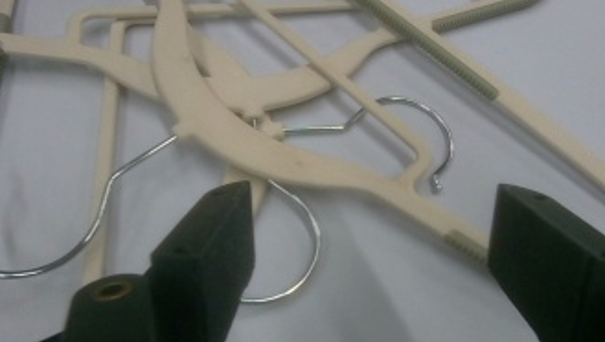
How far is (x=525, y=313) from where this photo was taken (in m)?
0.082

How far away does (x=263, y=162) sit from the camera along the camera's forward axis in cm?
16.8

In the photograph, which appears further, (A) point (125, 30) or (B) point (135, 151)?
(A) point (125, 30)

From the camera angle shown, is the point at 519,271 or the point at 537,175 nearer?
the point at 519,271

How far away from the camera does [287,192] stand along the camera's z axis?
0.542ft

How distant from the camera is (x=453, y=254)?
156mm

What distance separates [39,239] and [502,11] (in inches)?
10.09

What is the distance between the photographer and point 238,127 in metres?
0.175

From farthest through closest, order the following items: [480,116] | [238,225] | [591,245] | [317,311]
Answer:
1. [480,116]
2. [317,311]
3. [238,225]
4. [591,245]

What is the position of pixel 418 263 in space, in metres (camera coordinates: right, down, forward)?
(0.046, 0.037, 0.154)

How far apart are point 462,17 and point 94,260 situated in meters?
0.216

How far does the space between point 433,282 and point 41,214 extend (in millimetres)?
151

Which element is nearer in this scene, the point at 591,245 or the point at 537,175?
the point at 591,245

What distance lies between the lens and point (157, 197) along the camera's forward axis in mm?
163

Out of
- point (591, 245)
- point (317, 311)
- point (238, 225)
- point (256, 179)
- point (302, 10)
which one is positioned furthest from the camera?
point (302, 10)

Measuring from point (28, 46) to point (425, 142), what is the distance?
0.184 m

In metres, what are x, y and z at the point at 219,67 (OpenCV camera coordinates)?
(-0.039, -0.049, 0.195)

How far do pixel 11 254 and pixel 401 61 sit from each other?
0.613 ft

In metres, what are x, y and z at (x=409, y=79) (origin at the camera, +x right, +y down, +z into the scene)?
(0.054, -0.046, 0.200)

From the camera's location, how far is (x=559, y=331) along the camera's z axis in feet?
0.231

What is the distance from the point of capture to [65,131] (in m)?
0.177

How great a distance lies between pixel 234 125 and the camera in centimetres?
17.5

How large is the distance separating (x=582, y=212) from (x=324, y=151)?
0.388ft
